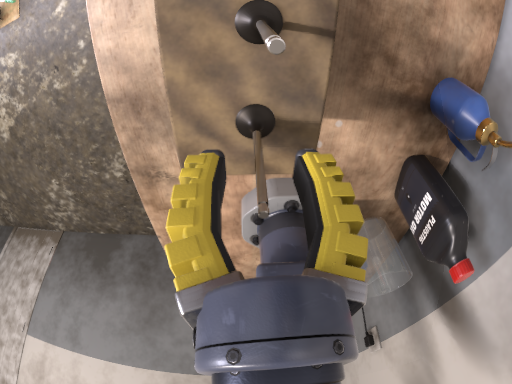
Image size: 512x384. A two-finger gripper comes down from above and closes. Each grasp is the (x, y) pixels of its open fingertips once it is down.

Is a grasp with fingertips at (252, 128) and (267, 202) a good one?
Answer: Yes

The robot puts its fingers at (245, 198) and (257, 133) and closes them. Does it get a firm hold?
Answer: Yes

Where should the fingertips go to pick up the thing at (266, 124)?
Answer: [[233, 173], [284, 168]]

